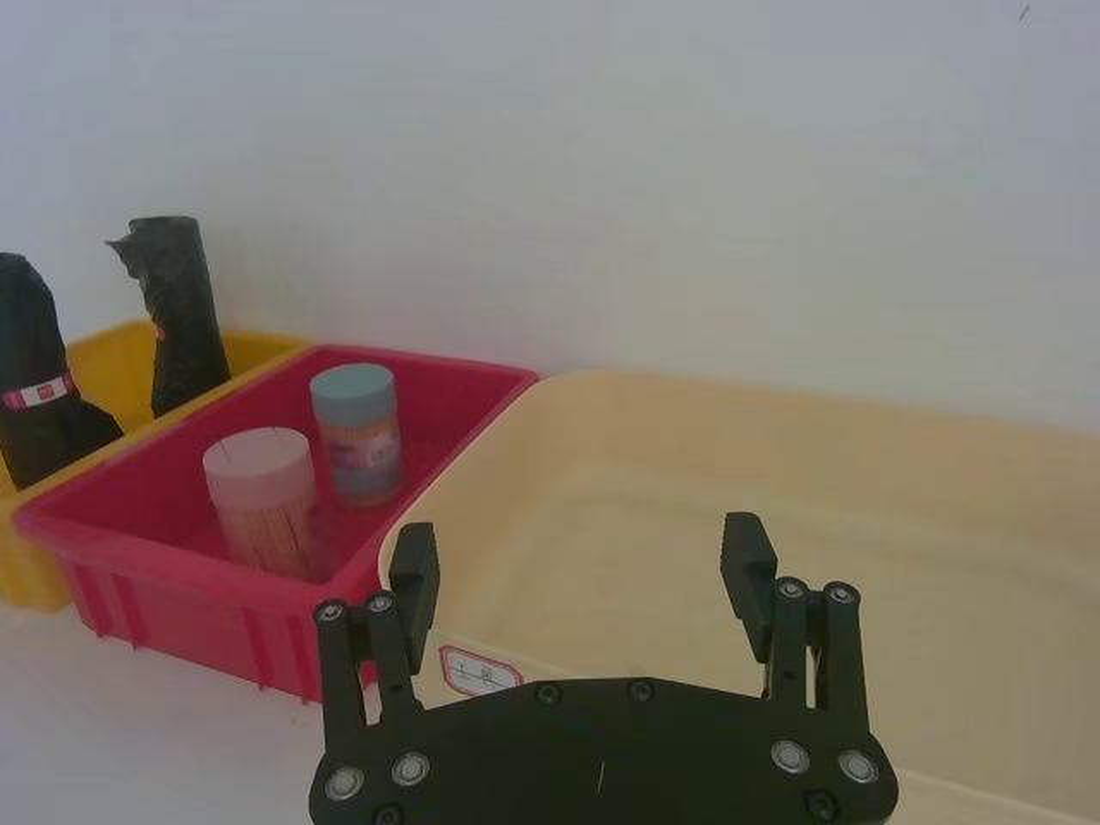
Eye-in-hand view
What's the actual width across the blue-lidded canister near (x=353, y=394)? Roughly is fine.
roughly 0.04 meters
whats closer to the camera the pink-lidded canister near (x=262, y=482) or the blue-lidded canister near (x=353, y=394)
the pink-lidded canister
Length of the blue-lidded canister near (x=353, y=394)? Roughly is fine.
roughly 0.09 meters
